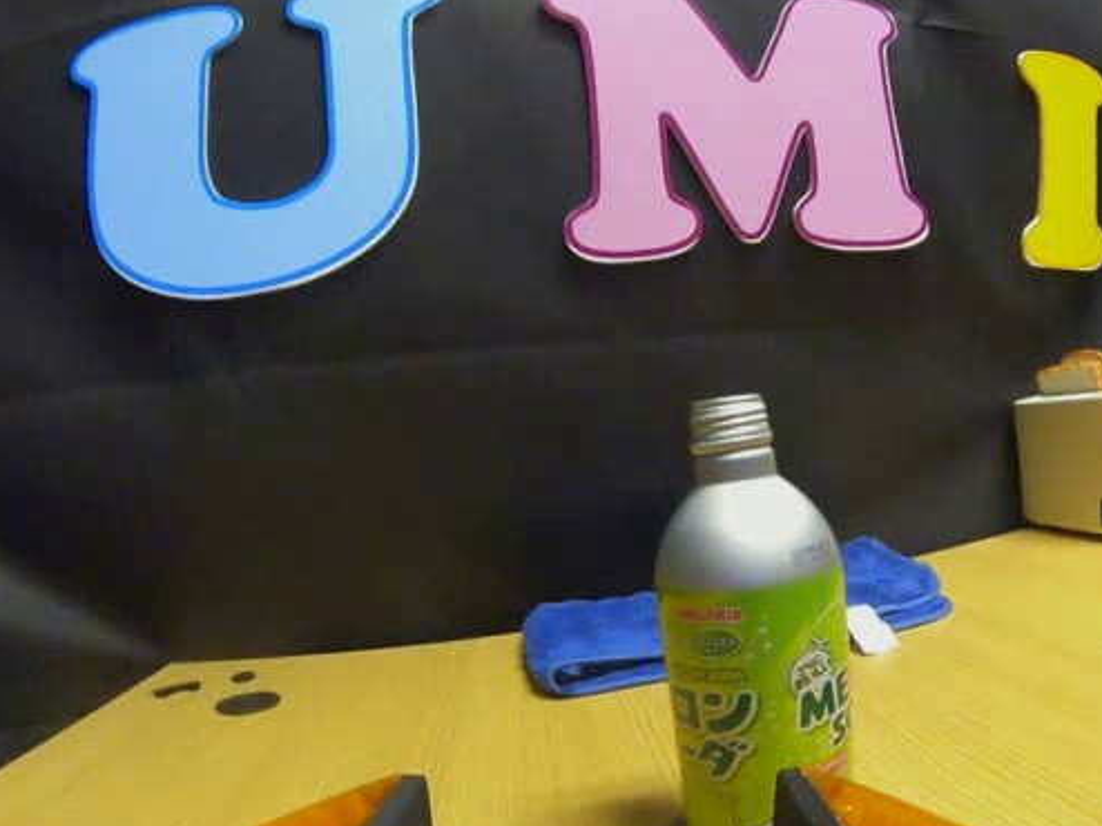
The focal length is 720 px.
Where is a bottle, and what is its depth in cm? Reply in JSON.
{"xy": [750, 568], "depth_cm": 19.6}
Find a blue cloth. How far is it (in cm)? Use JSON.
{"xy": [583, 635], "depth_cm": 50.0}
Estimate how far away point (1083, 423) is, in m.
0.598
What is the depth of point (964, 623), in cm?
45.9
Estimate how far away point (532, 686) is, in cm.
45.7
